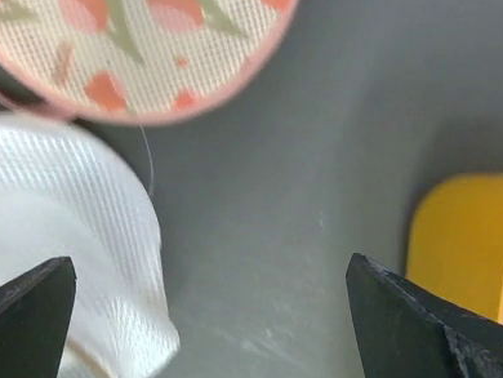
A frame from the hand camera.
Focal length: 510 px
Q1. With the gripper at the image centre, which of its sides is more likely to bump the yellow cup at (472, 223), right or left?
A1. right

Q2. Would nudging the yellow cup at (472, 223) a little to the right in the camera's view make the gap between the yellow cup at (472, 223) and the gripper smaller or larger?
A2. larger

